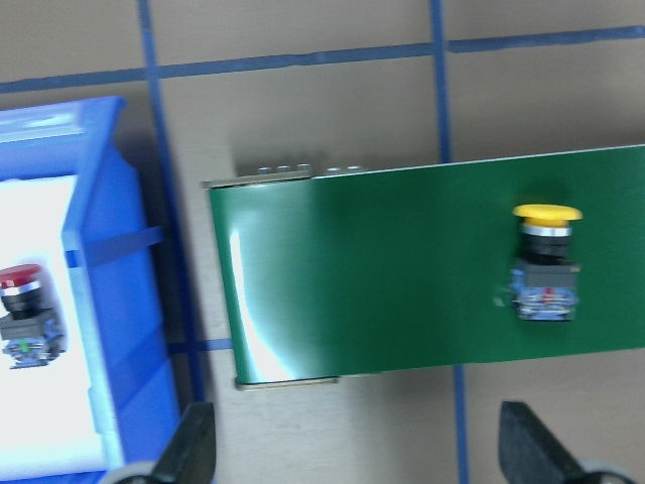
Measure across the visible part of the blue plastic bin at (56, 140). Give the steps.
Actual span: about 27.9 cm
Edges: (52, 105), (152, 459)
Span in the image = sqrt((152 - 52)^2 + (459 - 105)^2) = 368 px
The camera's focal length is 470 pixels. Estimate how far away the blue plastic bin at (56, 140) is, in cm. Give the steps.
Distance = focal length * actual span / span in the image = 470 * 27.9 / 368 = 35.6 cm
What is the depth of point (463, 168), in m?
0.333
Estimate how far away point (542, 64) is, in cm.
38.9
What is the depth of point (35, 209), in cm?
37.6
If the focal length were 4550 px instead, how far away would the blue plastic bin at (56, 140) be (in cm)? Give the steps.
Distance = focal length * actual span / span in the image = 4550 * 27.9 / 368 = 345.0 cm
